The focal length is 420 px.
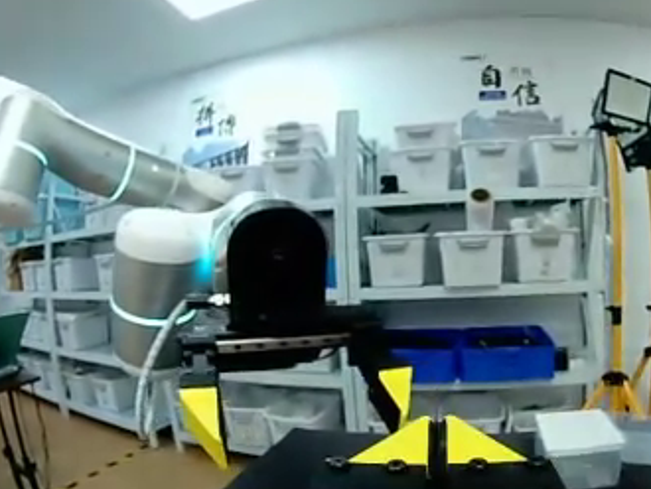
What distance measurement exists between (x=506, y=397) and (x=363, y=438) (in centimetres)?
158.5

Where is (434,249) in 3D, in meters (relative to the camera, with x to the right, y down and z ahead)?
(0.524, 0.022, 1.952)

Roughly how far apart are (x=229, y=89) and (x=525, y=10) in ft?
6.819

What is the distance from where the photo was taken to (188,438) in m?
2.246

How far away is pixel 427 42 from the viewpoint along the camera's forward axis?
93.51 inches

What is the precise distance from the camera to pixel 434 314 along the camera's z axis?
227.4 cm

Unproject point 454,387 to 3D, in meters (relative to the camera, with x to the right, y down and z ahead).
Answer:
(0.540, 0.621, 1.662)

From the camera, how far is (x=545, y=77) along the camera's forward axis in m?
2.098

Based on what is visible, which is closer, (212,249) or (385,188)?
(212,249)

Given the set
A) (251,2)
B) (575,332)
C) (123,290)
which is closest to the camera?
(123,290)

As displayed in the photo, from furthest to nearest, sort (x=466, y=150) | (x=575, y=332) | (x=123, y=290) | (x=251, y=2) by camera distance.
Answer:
(x=251, y=2) → (x=575, y=332) → (x=466, y=150) → (x=123, y=290)

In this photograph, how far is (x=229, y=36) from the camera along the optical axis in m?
2.620

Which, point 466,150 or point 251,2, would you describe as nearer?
point 466,150

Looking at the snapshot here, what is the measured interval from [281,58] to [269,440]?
2.414m

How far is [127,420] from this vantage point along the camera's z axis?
2.462 meters

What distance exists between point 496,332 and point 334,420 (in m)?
0.996

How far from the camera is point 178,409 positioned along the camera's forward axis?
7.470 feet

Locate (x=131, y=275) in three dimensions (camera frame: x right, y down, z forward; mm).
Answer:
(-196, 26, 381)

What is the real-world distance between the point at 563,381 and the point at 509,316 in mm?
625

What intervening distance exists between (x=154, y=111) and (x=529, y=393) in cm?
336.8

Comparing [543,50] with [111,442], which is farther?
[111,442]

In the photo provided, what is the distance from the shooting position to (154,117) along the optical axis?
313.1 centimetres

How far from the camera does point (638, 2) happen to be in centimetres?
167.6
